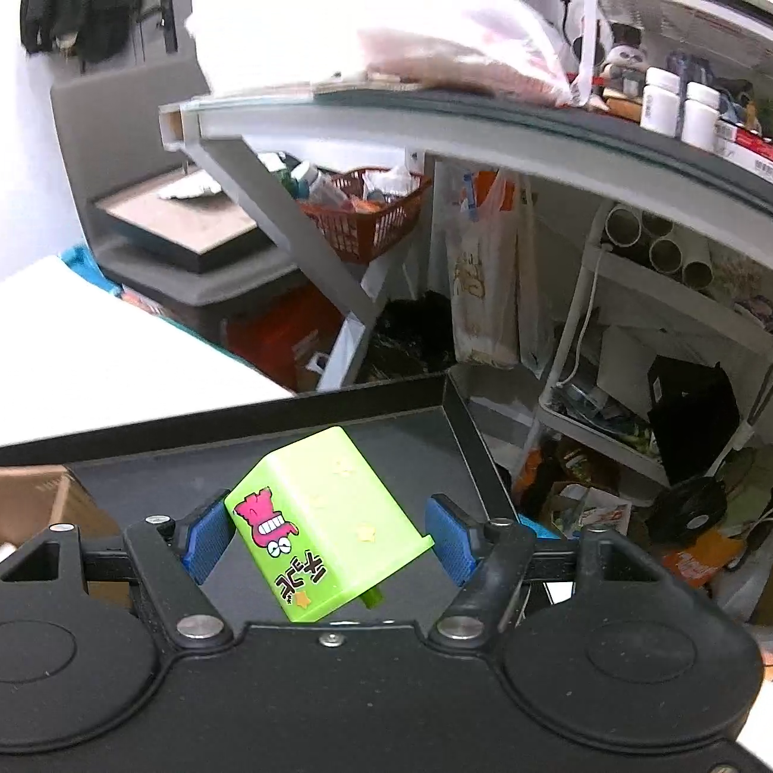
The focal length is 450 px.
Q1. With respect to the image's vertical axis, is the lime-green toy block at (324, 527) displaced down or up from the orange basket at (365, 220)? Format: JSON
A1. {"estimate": "down"}

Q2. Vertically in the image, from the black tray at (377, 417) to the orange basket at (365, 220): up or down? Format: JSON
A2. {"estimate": "up"}

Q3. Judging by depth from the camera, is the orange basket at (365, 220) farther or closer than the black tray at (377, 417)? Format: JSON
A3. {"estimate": "farther"}

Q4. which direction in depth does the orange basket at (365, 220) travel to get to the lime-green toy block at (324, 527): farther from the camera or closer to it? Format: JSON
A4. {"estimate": "closer"}

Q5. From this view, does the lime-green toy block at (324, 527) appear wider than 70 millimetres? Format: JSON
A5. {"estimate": false}

